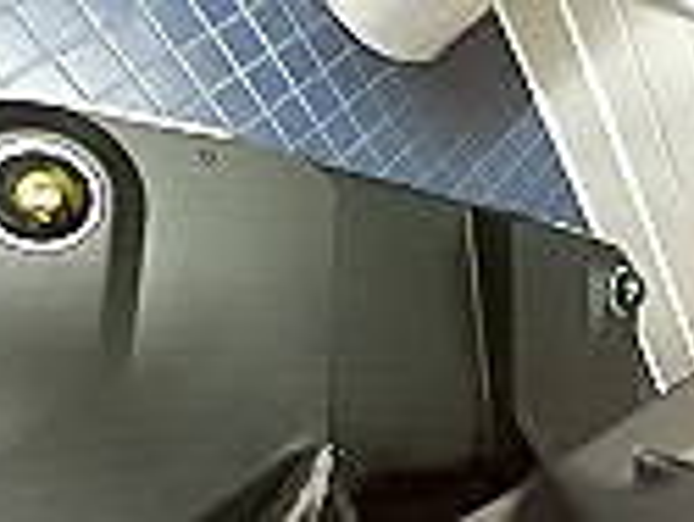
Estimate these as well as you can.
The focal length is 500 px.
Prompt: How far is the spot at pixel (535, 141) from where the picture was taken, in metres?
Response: 0.887

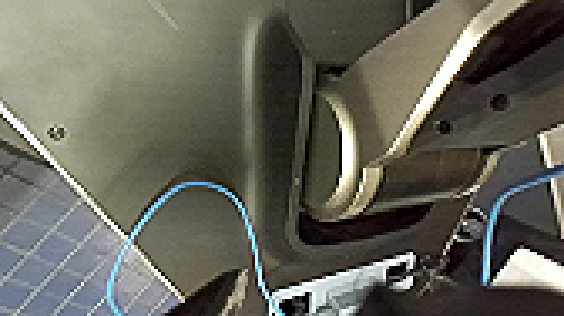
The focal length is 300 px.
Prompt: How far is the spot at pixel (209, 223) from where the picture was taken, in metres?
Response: 0.265

